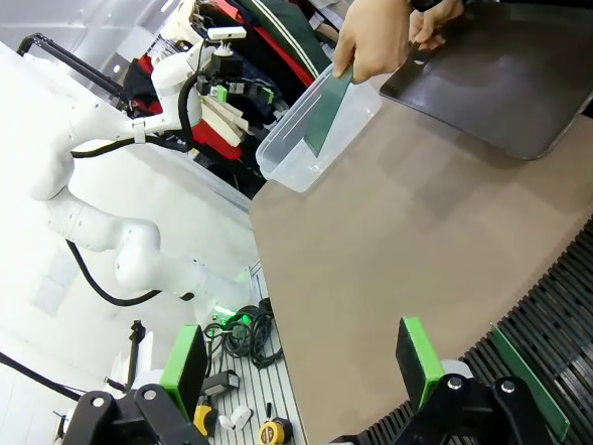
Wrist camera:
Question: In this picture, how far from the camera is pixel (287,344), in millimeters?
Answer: The depth is 610 millimeters.

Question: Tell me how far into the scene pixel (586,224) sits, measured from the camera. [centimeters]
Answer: 30.5 centimeters from the camera.

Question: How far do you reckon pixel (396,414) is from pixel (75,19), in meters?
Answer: Estimated: 4.172 meters.

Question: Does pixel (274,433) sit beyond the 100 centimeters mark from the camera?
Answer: No

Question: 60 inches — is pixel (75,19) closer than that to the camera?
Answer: No

